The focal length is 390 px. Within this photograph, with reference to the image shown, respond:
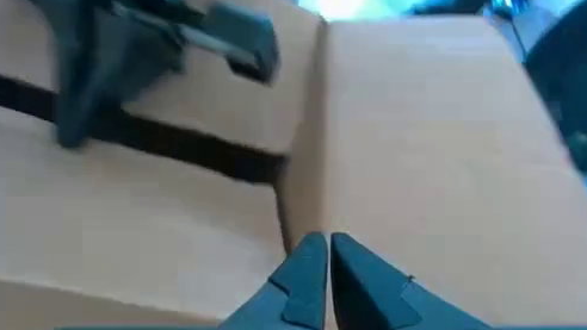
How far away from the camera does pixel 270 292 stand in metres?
0.068

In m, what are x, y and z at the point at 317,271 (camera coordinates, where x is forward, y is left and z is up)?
(0.078, -0.005, -0.022)

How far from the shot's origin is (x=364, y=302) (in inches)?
2.79

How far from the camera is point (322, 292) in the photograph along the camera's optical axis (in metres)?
0.069

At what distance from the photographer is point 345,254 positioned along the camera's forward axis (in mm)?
87

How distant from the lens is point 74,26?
0.207 meters

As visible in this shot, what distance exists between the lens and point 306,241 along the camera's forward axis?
0.096 metres

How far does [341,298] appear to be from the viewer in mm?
86

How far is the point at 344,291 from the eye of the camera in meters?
0.084

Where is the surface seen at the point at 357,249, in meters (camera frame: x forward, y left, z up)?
(0.090, -0.015, -0.020)

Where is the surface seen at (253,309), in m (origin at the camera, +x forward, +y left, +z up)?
(0.063, 0.007, -0.024)

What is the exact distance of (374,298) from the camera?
67mm
